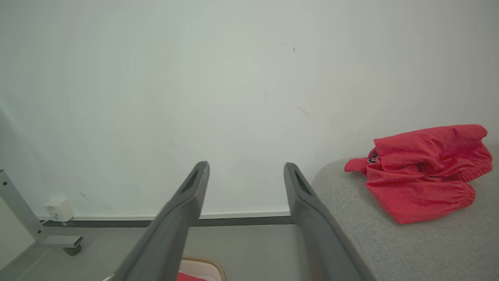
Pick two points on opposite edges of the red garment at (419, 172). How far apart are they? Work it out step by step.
Real size ≈ 12.7 cm
Opposite edges: (412, 131), (429, 220)
Apparent size = √((429 - 412)² + (220 - 131)²) = 91 px
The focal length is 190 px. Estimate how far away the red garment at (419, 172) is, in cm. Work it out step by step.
Depth = focal length · real size / apparent size = 190 · 12.7 / 91 = 26.5 cm
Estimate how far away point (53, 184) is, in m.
0.766
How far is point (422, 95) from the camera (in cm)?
48.4
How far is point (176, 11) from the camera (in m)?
0.464
